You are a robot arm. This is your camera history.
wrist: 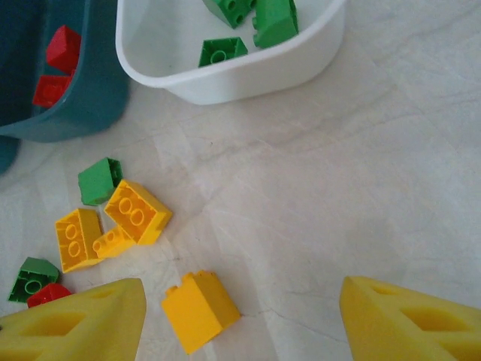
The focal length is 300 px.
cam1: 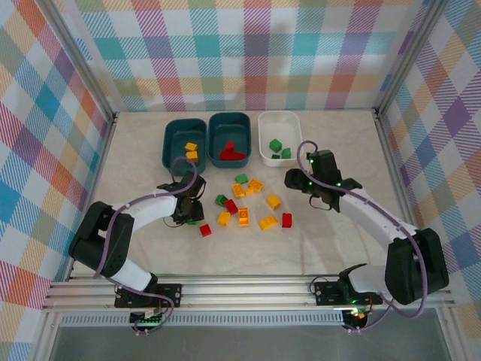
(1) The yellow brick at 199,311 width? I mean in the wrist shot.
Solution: Roughly 4.3 cm
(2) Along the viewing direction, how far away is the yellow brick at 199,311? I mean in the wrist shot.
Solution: Roughly 18.8 cm
